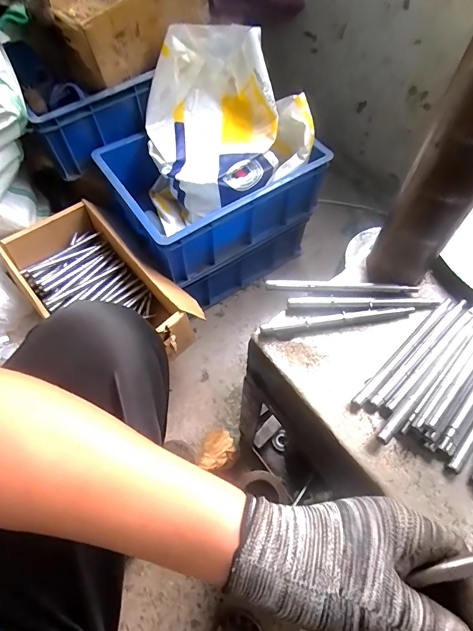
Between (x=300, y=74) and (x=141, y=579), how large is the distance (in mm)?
1245

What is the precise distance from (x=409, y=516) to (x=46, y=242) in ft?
2.582

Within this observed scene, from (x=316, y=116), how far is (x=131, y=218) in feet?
2.136

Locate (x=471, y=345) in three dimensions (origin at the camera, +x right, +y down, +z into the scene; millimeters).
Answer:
(229, 30, 388)

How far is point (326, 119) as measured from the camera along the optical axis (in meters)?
1.146

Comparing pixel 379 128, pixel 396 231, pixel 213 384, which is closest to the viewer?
pixel 396 231

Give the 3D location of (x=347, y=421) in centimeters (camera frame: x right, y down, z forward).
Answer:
(10.4, 10.0, 37.2)

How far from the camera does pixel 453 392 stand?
358mm

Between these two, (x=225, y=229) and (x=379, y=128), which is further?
(x=379, y=128)

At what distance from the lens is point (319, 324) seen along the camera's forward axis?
412 mm

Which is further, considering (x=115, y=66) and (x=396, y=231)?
(x=115, y=66)

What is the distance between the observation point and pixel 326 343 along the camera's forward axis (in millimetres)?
410

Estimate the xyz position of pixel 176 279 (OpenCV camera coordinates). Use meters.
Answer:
(-0.119, -0.071, 0.782)

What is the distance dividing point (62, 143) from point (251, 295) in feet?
1.632

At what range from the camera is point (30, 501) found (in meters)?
0.262

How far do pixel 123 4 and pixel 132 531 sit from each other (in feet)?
2.402

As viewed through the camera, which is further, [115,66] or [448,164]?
[115,66]

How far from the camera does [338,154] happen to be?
46.70 inches

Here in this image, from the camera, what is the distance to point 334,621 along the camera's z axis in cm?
21.4

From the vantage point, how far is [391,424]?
0.353 meters

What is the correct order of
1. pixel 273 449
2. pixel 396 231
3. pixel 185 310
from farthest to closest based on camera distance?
pixel 273 449 → pixel 185 310 → pixel 396 231

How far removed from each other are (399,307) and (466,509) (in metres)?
0.194

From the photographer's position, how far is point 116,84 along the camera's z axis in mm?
722
